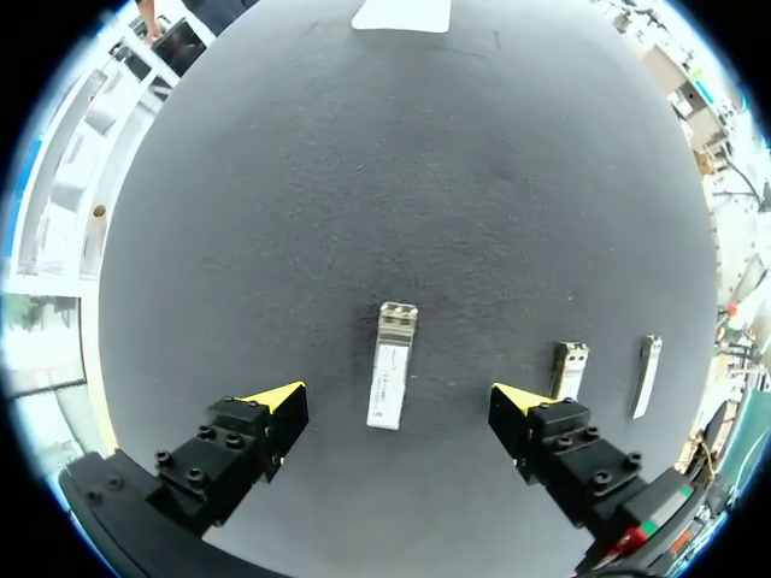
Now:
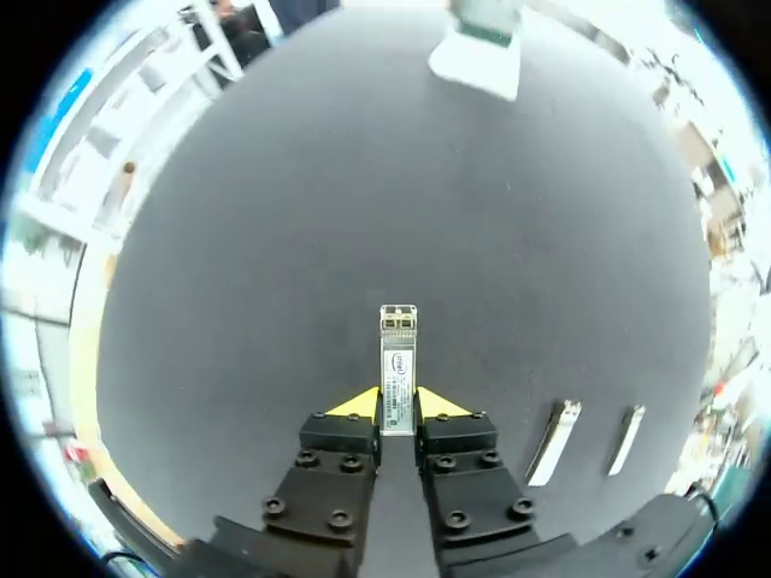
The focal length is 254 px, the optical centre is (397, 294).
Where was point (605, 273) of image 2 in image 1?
[587, 195]
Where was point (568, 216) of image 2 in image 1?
[531, 140]
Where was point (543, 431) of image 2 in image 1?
[549, 380]
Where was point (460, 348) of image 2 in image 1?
[433, 302]
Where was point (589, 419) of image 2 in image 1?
[600, 360]
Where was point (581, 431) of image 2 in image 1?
[593, 375]
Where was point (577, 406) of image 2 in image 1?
[583, 348]
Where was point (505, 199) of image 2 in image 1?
[455, 135]
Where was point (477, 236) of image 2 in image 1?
[430, 178]
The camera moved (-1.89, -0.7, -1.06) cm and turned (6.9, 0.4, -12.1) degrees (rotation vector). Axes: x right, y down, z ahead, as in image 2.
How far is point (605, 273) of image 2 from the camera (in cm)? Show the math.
In image 1: (587, 195)
Lens distortion: too large to triangulate
Depth by eye ≈ 13.2 cm
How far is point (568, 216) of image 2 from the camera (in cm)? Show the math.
In image 1: (531, 140)
Lens distortion: too large to triangulate
Depth by eye ≈ 13.9 cm
